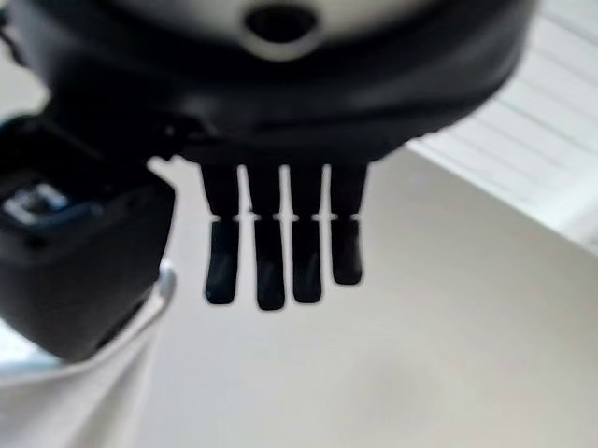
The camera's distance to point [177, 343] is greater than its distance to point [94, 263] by 45.2 cm.
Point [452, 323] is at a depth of 54.7 cm.
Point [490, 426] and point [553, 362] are 17.7 cm apart.
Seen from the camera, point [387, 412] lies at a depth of 50.3 cm.
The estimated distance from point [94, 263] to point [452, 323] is 61.7 cm.
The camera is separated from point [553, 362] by 53.2 cm.
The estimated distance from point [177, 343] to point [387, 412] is 39.7 cm.
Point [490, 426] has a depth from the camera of 49.9 cm.
